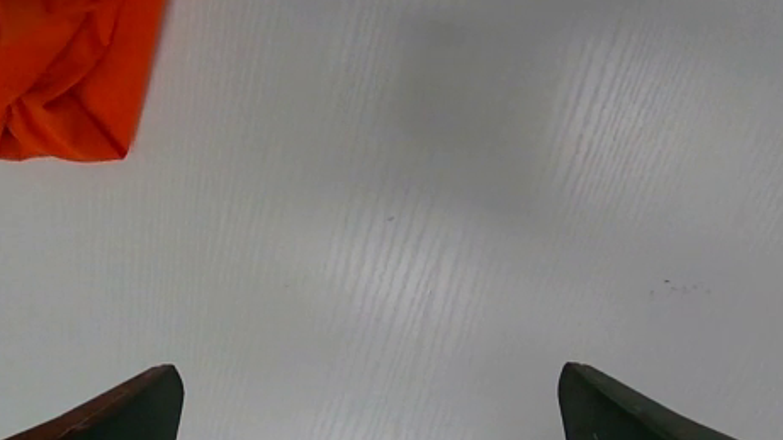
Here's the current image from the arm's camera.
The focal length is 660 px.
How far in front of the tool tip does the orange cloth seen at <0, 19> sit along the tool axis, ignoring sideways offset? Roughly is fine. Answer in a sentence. Along the tool axis, the orange cloth seen at <0, 19> sits beyond the tool tip by 16 cm.
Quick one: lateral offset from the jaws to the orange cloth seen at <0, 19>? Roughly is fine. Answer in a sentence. The TCP must translate sideways to align with the orange cloth seen at <0, 19>, by 14 cm to the left.
